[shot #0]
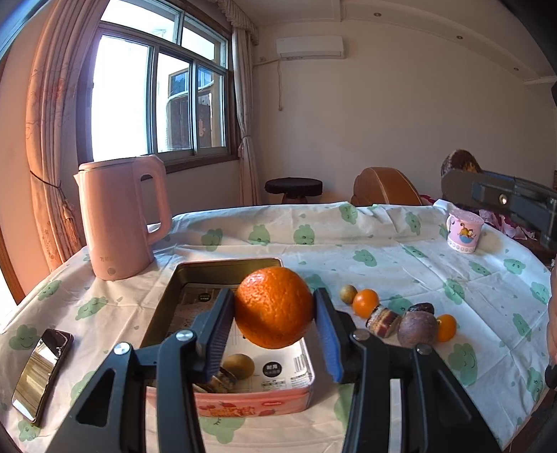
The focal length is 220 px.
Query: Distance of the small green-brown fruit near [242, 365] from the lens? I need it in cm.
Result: ~16.3 centimetres
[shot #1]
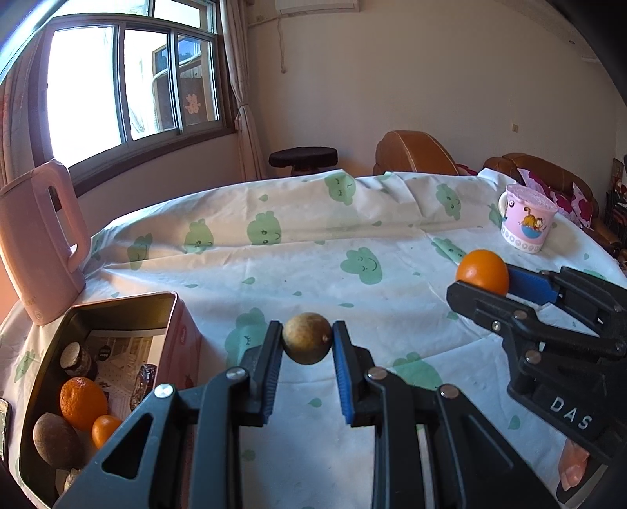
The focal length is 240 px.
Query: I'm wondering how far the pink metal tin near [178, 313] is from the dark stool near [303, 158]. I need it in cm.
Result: ~186.7 centimetres
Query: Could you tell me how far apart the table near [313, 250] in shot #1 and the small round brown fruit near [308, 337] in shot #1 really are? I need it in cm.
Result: ~19.0 centimetres
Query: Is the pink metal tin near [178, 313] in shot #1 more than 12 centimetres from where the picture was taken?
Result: yes
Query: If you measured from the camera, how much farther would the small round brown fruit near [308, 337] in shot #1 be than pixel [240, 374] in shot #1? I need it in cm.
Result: ~2.5 centimetres
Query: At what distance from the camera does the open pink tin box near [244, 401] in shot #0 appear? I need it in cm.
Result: ~11.7 centimetres
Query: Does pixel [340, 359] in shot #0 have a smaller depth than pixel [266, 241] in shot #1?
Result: yes
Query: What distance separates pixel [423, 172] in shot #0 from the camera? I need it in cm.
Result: ~217.3 centimetres
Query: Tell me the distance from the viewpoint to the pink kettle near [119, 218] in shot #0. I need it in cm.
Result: ~30.3 centimetres
